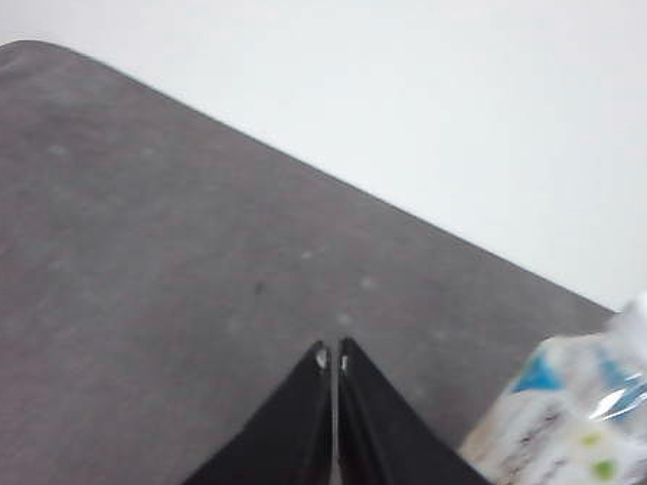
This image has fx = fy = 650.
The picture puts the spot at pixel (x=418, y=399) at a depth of 19.6 in.
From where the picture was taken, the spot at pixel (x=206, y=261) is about 20.6 in away.
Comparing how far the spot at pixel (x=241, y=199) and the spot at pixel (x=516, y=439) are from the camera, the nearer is the spot at pixel (x=516, y=439).
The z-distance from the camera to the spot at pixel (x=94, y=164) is 22.4 in.
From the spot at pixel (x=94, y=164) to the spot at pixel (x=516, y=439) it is 16.8 in.
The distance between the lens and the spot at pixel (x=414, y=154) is 28.6 in.
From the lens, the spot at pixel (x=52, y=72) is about 26.8 in away.
